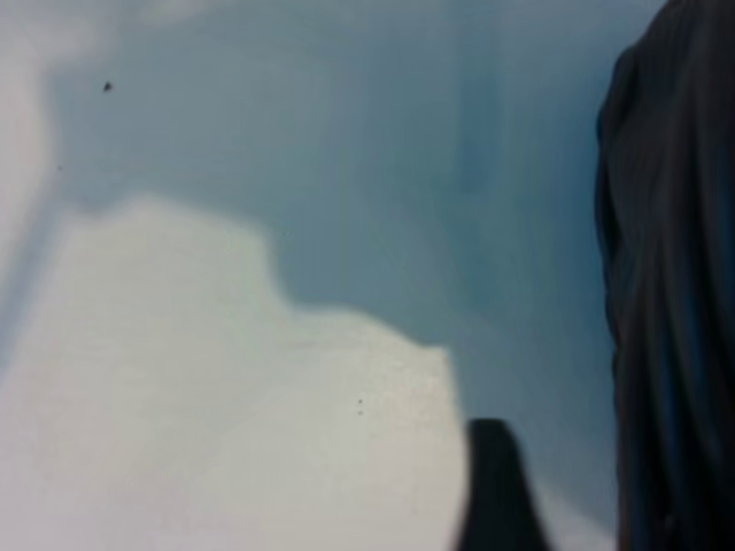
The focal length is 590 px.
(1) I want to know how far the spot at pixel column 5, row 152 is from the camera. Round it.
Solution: around 10 centimeters
